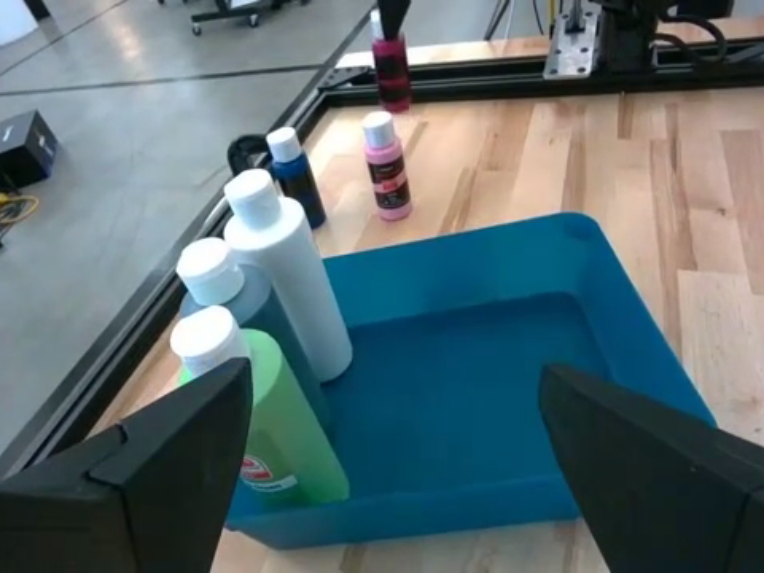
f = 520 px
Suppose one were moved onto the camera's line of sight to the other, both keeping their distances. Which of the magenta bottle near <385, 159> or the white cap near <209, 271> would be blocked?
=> The magenta bottle
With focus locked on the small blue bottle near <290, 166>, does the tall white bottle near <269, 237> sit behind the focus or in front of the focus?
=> In front of the focus
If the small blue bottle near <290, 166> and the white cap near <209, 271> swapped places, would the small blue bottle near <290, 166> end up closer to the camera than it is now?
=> Yes
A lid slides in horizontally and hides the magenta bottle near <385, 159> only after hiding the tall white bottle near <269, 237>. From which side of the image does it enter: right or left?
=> Left
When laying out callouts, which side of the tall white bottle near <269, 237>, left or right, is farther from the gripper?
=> Left
